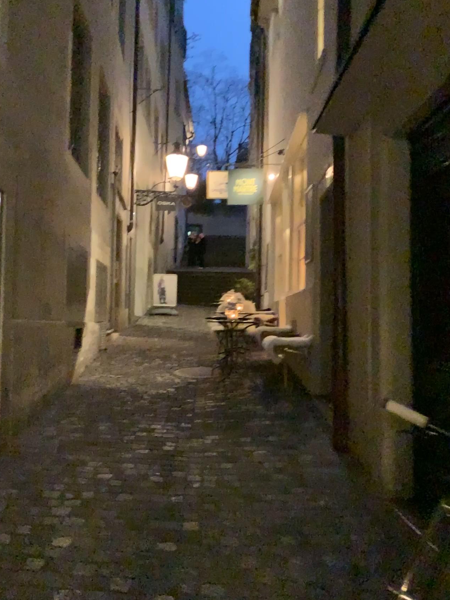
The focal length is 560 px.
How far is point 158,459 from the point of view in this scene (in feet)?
12.3

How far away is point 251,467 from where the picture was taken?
3.65 metres

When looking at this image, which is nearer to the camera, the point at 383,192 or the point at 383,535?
the point at 383,535

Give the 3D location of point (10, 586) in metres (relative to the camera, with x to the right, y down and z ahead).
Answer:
(-0.84, 1.13, 2.20)

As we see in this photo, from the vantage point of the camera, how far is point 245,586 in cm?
229

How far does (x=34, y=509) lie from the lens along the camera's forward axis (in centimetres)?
286

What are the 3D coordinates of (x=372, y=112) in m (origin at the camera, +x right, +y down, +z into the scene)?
(0.88, -1.12, 3.36)

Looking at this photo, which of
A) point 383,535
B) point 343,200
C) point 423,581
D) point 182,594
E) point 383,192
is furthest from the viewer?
point 343,200

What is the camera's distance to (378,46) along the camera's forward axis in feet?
9.02

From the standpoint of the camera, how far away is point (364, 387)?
148 inches

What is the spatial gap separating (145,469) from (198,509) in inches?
25.7

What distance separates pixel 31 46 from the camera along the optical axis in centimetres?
413

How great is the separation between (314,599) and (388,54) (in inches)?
98.6

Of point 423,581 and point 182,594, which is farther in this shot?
point 182,594

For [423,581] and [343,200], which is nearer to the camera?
[423,581]

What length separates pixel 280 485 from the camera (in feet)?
11.0

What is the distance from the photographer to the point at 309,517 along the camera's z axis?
2.92m

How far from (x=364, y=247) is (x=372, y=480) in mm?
1496

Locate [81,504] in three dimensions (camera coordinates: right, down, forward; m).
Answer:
(-0.76, 1.08, 2.96)

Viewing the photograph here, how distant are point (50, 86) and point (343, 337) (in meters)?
3.09

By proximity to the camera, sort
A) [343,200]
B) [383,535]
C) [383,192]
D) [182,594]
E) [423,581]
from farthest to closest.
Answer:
[343,200]
[383,192]
[383,535]
[182,594]
[423,581]

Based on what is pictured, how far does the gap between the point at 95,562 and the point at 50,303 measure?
2819 mm

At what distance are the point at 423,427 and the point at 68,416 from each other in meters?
3.54
